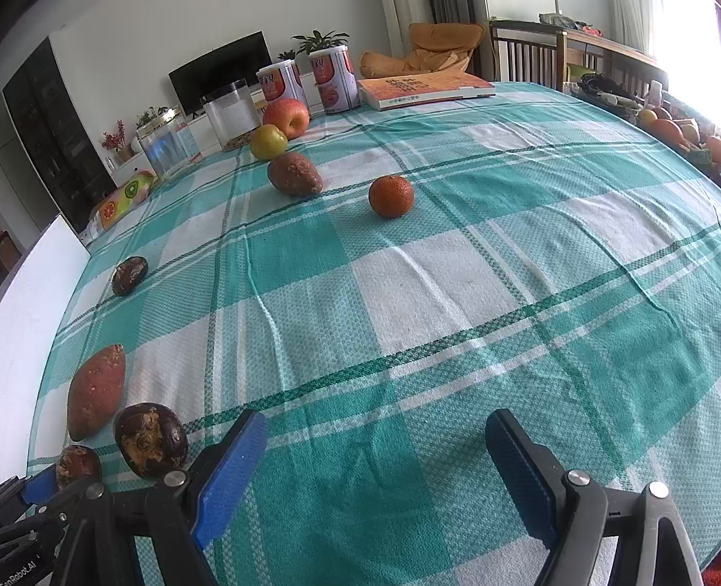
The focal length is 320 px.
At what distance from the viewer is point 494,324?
0.145 metres

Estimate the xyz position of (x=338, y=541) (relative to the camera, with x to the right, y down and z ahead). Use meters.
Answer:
(-0.010, 0.094, 0.093)

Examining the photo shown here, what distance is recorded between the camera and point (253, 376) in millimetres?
155

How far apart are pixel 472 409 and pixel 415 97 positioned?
46.1cm

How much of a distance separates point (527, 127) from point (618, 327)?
0.988ft

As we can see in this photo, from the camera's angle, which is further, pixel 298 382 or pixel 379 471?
pixel 298 382

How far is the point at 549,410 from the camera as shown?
10.9cm

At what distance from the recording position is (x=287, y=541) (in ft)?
0.312

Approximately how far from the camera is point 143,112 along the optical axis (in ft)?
6.508

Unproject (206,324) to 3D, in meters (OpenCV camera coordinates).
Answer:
(-0.102, 0.019, 0.190)

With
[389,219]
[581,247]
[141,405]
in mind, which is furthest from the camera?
[389,219]

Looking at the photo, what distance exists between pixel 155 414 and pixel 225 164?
1.329 feet

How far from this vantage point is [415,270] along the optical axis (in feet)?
0.591

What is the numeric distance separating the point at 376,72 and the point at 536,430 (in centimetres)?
203.6

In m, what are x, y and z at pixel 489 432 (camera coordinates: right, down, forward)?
(0.048, 0.051, 0.102)

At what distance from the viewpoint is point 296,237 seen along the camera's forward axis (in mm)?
234

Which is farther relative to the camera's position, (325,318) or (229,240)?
(229,240)

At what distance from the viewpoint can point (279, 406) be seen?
139 millimetres

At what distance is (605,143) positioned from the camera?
0.272 m

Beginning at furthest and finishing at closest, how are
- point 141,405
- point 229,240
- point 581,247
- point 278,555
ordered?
point 229,240
point 581,247
point 141,405
point 278,555

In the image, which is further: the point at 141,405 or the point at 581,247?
the point at 581,247

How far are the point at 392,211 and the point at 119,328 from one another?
251mm

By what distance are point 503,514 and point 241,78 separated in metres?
3.026
